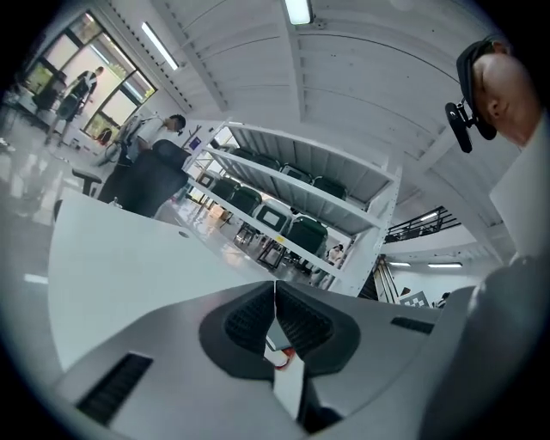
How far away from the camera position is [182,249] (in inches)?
18.76

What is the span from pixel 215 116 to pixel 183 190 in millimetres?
2580

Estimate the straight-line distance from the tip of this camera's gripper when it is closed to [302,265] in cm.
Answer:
619.0

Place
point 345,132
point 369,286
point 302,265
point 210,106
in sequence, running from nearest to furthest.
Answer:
point 345,132
point 210,106
point 369,286
point 302,265

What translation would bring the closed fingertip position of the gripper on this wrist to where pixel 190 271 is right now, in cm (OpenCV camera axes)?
(-30.8, 13.2, 27.7)

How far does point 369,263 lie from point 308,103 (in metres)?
2.322

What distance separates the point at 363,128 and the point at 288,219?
6.165 ft

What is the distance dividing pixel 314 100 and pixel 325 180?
1567 millimetres

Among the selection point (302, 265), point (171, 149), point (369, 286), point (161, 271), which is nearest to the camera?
point (161, 271)

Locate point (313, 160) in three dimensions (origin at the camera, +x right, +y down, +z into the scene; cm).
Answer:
(39.7, -62.7, 131.8)

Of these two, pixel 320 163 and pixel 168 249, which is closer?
pixel 168 249

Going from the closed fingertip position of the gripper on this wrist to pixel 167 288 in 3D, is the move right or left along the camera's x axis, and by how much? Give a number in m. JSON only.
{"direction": "left", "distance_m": 0.286}

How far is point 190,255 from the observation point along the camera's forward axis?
47.8cm

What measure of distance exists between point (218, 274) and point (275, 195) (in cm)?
129.9

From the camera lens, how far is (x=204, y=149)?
1.394 meters

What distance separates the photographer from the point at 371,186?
1108 mm

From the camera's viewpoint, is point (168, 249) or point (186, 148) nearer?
point (168, 249)

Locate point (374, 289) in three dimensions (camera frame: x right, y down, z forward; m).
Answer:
(3.543, 2.592, 3.725)

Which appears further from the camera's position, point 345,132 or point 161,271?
point 345,132

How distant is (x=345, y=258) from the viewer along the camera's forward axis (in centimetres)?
127.2

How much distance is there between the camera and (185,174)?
850mm

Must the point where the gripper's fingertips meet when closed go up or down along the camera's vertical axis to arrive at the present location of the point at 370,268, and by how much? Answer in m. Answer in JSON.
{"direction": "down", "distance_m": 0.274}

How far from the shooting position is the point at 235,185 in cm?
132.0

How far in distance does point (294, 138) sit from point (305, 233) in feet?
2.923

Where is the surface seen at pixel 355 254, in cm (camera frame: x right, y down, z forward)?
(74.0, 34.7, 109.4)

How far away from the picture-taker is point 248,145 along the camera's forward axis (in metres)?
1.740

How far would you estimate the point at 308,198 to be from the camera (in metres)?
1.170
